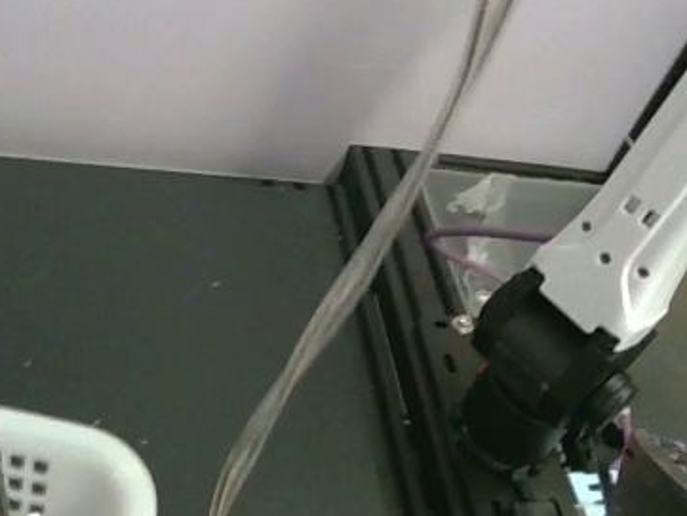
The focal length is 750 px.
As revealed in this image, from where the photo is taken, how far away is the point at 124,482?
0.310 m

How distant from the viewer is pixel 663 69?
2.369 feet

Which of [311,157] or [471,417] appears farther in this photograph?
[311,157]

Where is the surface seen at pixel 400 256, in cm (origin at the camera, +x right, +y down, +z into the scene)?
(4.6, -0.2, 61.2)

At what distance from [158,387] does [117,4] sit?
29.9 centimetres

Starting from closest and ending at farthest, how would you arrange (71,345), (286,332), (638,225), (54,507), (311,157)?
(54,507) < (638,225) < (71,345) < (286,332) < (311,157)

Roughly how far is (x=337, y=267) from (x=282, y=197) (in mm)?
87

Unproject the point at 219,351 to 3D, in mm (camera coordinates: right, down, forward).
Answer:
(-84, 62, 504)

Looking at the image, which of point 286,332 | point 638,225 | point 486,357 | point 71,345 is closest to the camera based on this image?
point 638,225

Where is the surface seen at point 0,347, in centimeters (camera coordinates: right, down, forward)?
(-21.3, 5.6, 45.8)

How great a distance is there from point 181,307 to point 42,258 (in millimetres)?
104

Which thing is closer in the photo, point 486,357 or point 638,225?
point 638,225

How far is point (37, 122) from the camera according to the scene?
62.5cm

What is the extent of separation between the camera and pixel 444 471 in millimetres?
477

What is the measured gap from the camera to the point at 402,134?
709mm

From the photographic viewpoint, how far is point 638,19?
67.5 cm

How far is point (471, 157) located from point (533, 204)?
79 mm

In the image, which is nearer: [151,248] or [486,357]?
[486,357]

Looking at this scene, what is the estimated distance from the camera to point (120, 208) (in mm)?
572

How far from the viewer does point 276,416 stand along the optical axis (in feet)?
1.560

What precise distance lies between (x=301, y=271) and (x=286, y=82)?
0.574 feet

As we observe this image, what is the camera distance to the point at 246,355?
20.03 inches

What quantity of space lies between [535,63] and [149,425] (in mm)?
470
